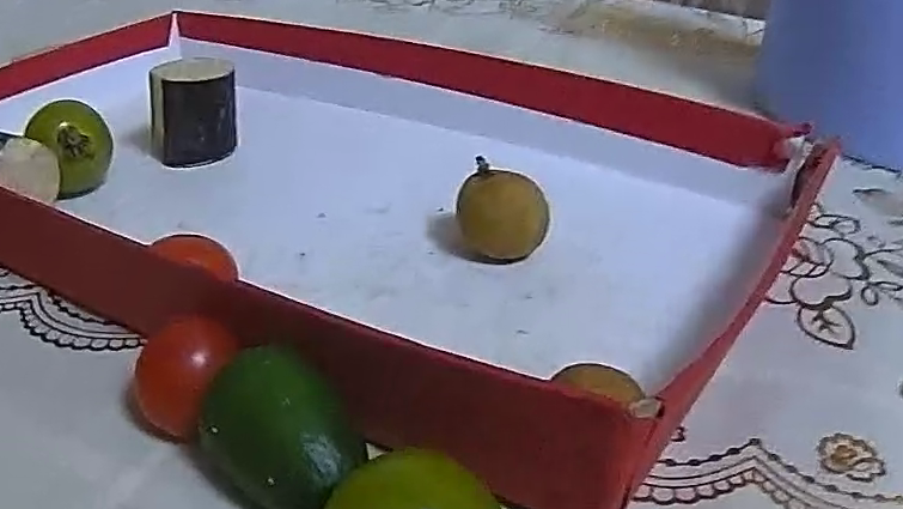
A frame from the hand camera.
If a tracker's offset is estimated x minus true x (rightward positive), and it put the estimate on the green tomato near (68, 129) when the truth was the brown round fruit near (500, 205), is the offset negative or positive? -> Negative.
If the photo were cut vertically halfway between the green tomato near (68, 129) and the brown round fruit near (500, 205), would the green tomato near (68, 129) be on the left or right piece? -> Left.
